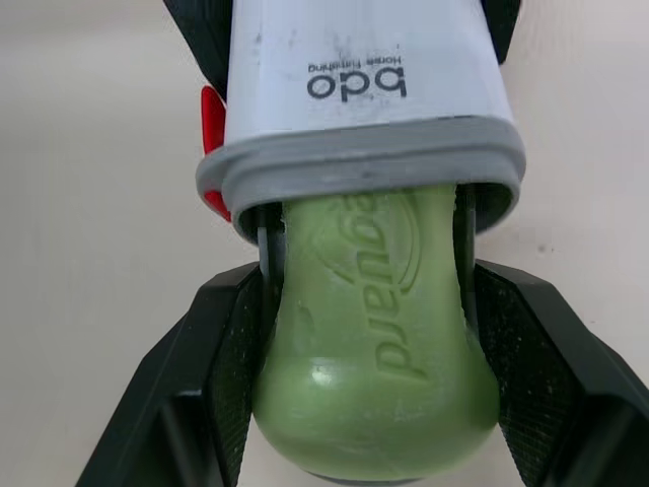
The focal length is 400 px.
Distance from camera to the green soap bar seen at (x=375, y=335): does it exceed 200 millimetres? True or false?
false
What depth would a depth sensor at the camera report for the surface at (x=369, y=292)?
72 millimetres
Is the surface at (x=512, y=406) nearer the camera than the surface at (x=221, y=81) is? True or false?
true
Estimate depth: the surface at (x=239, y=73).
83 millimetres
does the surface at (x=427, y=286) exceed 40 millimetres in distance from the camera
True or false?
true
What's the depth to the surface at (x=283, y=50)?
81 millimetres
the depth at the surface at (x=340, y=293)?
72 millimetres
